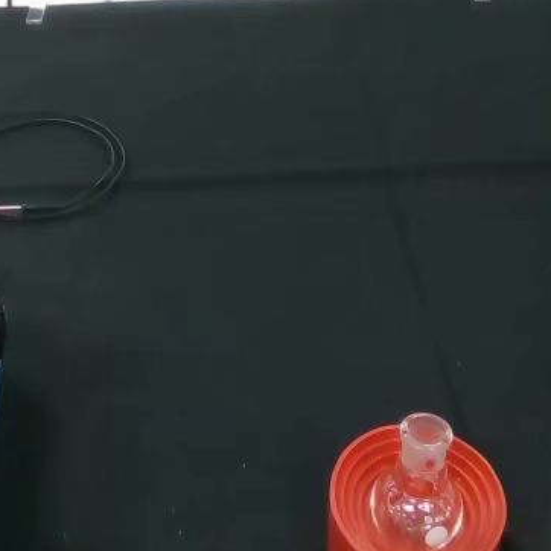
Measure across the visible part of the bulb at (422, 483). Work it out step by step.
Actual span ≈ 4.0 cm
Opposite edges: (376, 483), (451, 483)
Apparent span = 451 - 376 = 75 px
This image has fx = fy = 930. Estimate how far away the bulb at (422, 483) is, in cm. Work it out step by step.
Distance from the camera = focal length · actual span / apparent span = 930 · 4.0 / 75 = 49.6 cm
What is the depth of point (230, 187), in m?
0.79
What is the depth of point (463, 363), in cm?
64.2
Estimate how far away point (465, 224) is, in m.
0.75
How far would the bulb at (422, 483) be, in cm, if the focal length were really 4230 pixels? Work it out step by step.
Distance from the camera = focal length · actual span / apparent span = 4230 · 4.0 / 75 = 225.6 cm
